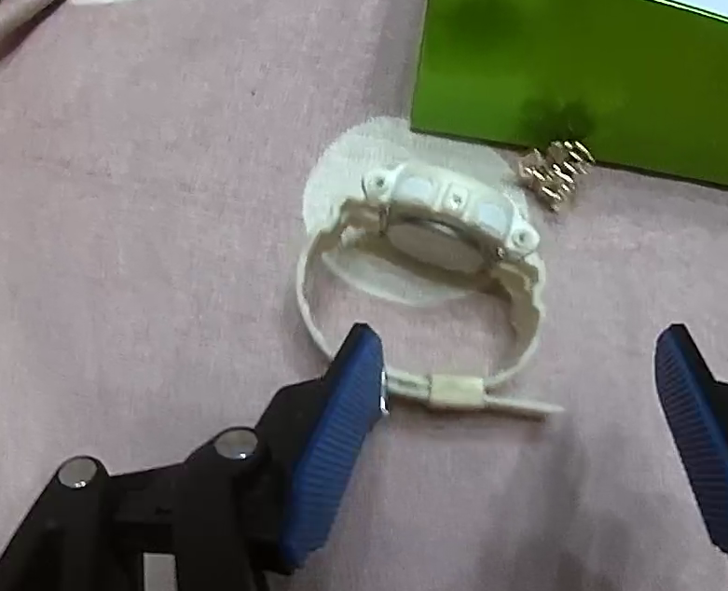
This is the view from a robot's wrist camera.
Give me the depth of the spot at pixel 82,96.
I'd say 19.6 centimeters.
distance from the spot at pixel 82,96 to the spot at pixel 161,232?
That's roughly 7.5 centimeters.
What depth would a depth sensor at the camera report for the spot at pixel 81,75?
Estimated at 20.0 centimeters.
